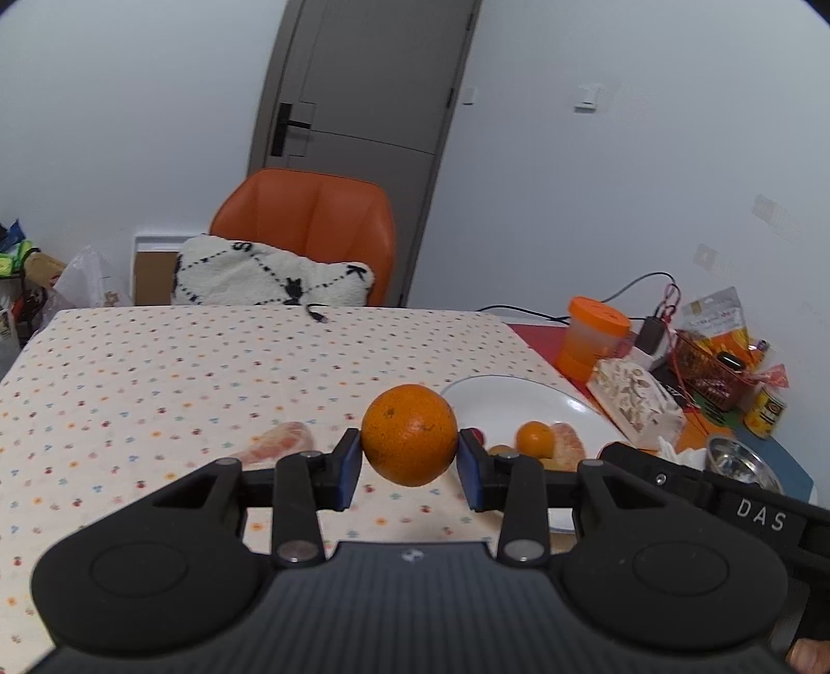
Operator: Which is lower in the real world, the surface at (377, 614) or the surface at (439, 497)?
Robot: the surface at (439, 497)
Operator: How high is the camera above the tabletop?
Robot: 227 mm
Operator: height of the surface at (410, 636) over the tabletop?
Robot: 175 mm
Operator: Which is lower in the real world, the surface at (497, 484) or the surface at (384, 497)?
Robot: the surface at (384, 497)
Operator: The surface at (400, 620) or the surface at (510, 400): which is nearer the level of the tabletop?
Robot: the surface at (510, 400)
